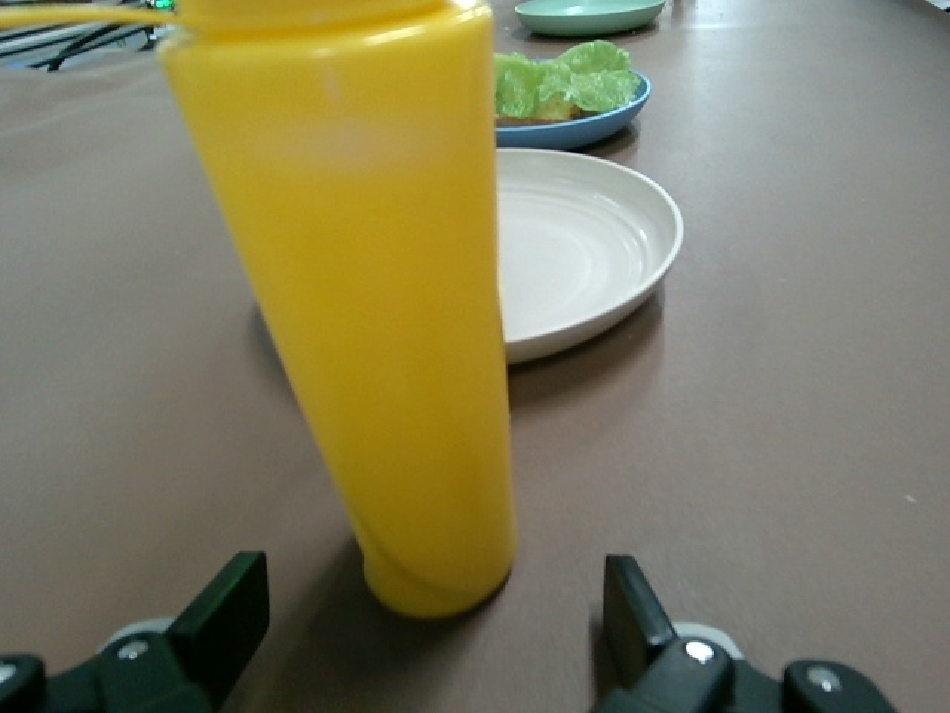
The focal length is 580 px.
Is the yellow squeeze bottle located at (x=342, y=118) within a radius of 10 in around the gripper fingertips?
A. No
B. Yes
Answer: B
